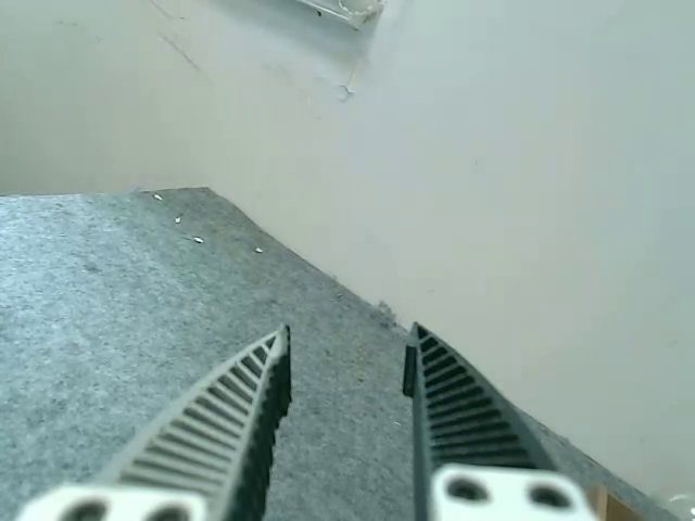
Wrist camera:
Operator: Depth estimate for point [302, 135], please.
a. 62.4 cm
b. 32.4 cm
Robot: a
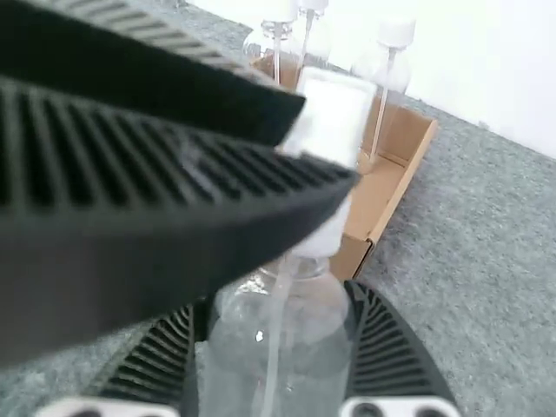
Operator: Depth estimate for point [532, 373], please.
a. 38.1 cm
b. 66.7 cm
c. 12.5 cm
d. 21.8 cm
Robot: d
